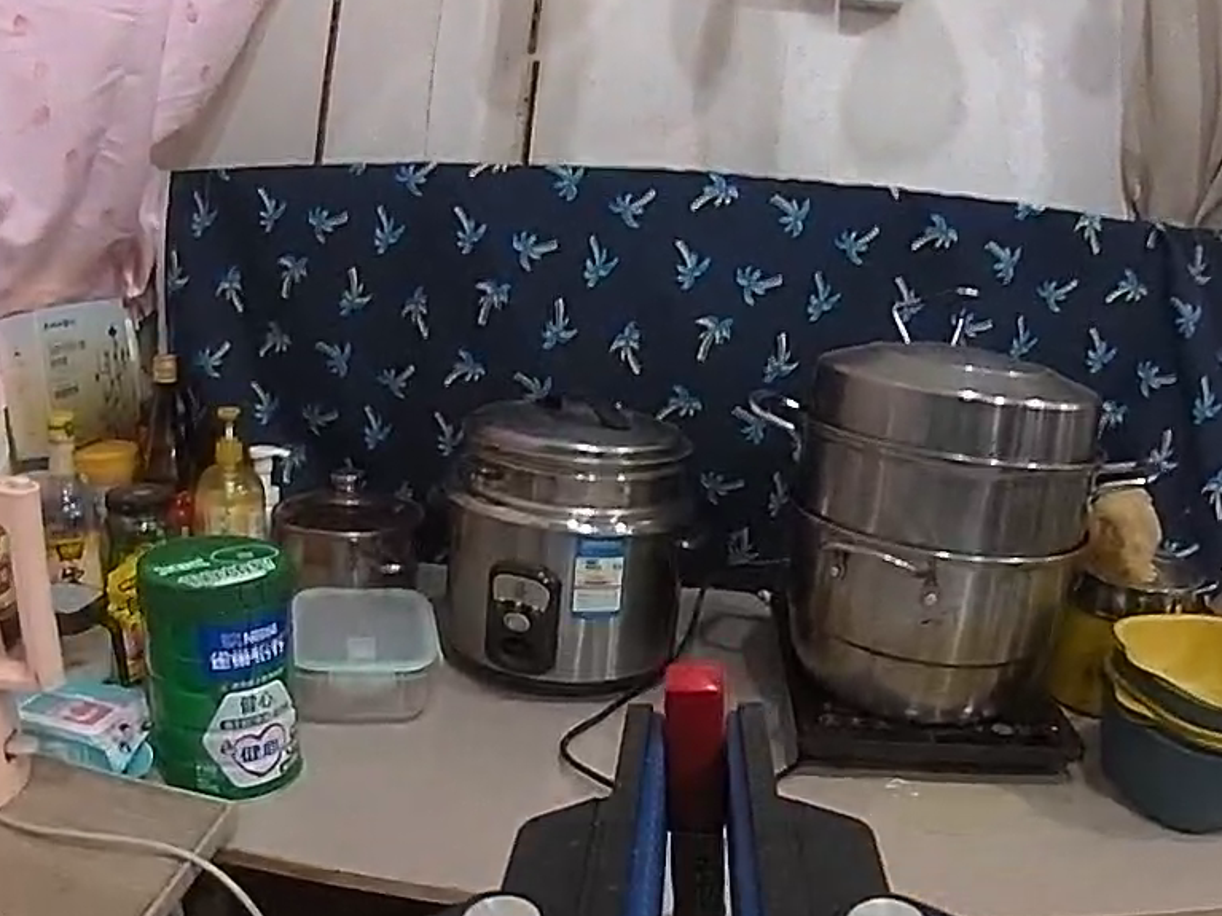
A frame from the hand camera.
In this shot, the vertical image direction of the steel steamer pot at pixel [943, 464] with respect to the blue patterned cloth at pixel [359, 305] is down.
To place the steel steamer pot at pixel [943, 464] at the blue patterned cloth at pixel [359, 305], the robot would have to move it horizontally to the left in the image.
